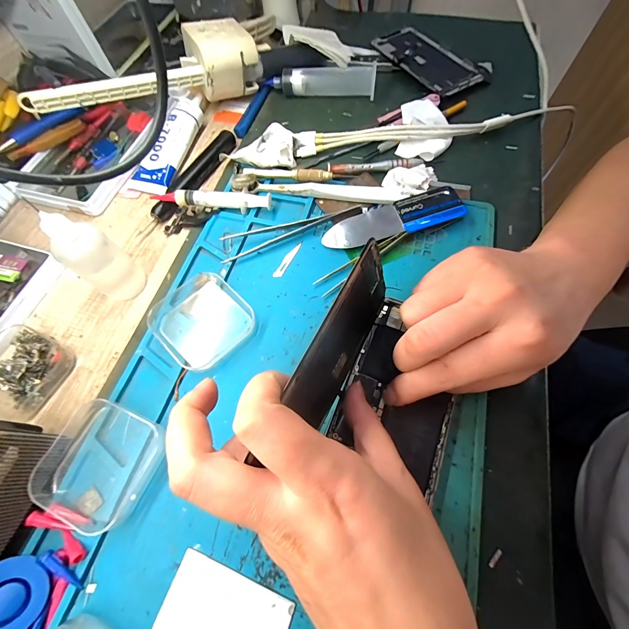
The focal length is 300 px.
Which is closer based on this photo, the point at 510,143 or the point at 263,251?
the point at 263,251

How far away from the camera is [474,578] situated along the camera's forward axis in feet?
0.520

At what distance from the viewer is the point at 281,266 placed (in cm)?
25.2

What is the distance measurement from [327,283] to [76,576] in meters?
0.236

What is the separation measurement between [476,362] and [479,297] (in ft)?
0.112

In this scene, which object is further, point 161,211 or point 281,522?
point 161,211

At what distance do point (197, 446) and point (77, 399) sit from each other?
0.157 m

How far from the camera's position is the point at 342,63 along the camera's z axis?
1.139 ft

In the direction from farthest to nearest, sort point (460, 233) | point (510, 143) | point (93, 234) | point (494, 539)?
point (510, 143), point (460, 233), point (93, 234), point (494, 539)

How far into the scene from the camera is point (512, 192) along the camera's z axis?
27.1 cm

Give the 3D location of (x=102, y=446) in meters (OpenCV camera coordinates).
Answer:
(-0.139, 0.087, 0.194)

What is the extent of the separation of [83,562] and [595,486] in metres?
0.442

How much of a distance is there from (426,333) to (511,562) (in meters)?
0.136

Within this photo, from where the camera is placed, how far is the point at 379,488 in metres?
0.123

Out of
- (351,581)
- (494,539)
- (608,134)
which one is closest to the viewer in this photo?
(351,581)

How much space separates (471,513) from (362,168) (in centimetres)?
28.4

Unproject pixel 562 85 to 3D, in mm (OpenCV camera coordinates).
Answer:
(612, -564, 730)

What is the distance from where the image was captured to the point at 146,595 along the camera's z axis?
16.3 cm

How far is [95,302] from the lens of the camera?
0.252 metres

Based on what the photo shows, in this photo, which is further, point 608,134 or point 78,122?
point 608,134

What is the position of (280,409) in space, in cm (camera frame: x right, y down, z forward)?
(-1.4, 3.9, 12.0)

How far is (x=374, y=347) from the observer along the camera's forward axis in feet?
0.696

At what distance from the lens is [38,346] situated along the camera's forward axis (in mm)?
225
